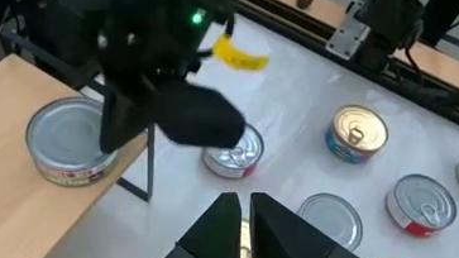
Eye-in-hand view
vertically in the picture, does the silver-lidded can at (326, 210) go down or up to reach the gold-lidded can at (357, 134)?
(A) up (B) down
(A)
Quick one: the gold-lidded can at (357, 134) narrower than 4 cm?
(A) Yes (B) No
(B)
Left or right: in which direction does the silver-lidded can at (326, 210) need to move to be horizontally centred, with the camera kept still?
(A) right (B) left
(B)
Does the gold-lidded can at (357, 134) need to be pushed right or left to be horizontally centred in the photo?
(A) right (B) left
(B)
